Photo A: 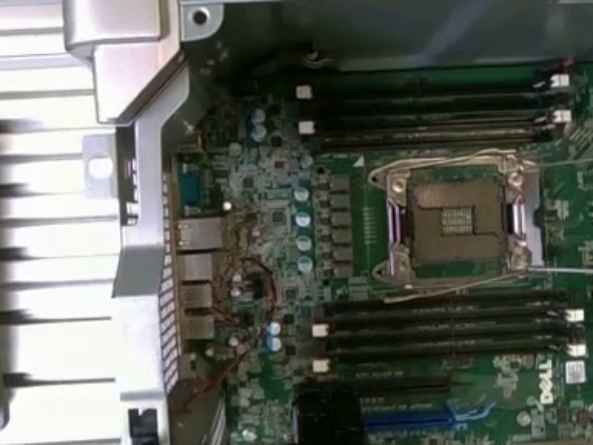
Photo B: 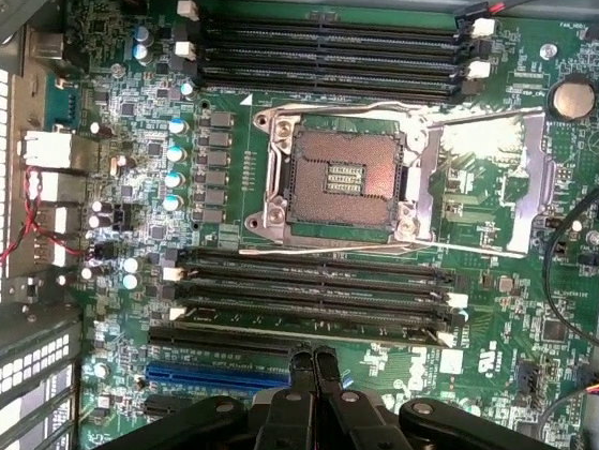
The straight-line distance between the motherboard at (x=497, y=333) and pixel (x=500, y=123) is 11.2 centimeters.
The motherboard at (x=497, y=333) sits 23.0 centimeters from the camera.
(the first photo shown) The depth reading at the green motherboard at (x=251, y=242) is 35.9 centimeters.
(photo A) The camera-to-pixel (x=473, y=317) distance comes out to 36.0 centimeters.
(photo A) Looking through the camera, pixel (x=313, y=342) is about 35.6 centimeters away.
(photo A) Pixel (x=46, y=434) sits 37.1 centimeters from the camera.
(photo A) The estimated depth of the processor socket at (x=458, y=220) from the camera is 36.2 centimeters.
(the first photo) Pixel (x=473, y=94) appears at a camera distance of 36.2 centimeters.
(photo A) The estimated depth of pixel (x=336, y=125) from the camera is 35.7 centimeters.
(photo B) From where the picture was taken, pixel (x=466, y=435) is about 8.9 centimeters away.
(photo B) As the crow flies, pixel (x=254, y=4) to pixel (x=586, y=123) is 18.5 centimeters.
